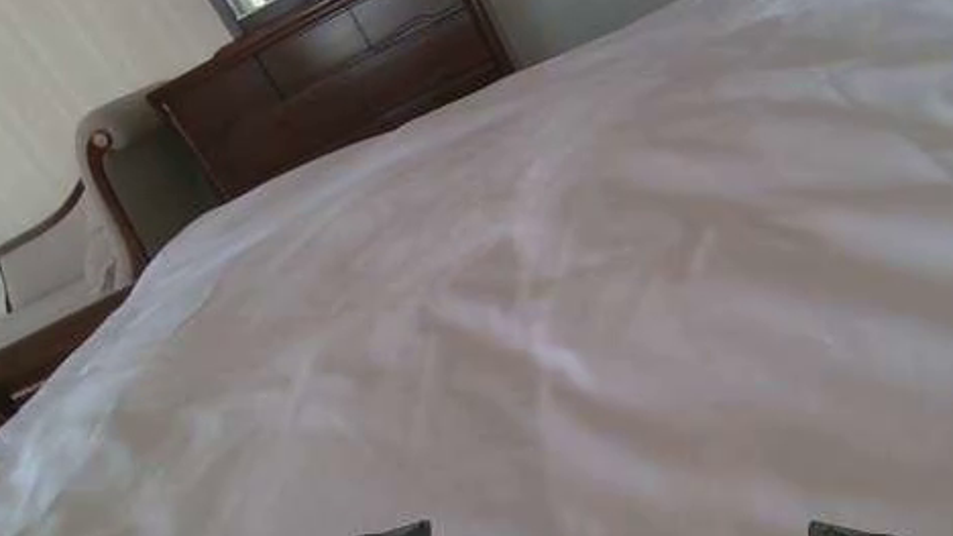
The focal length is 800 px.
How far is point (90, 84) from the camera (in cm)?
310.2
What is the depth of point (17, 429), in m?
0.851
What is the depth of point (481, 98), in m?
1.217
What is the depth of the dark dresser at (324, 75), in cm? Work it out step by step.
Physical size ~ 112.9 cm
Endpoints: (187, 142), (479, 1)
Size in the image = sqrt((479 - 187)**2 + (142 - 1)**2) = 324 px
Depth = focal length * physical size / size in the image = 800 * 112.9 / 324 = 278.8 cm
